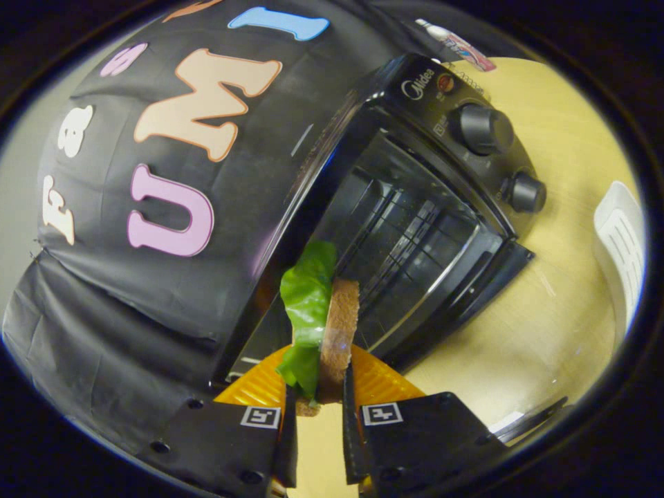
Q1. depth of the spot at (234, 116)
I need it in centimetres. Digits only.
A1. 42.4

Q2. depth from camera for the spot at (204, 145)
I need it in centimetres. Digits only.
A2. 44.5

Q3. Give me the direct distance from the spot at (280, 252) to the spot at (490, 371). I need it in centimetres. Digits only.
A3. 20.8

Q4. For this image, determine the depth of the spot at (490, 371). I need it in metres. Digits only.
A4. 0.135

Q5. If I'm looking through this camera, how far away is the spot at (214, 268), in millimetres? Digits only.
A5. 658

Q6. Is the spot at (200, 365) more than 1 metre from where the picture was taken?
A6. No.

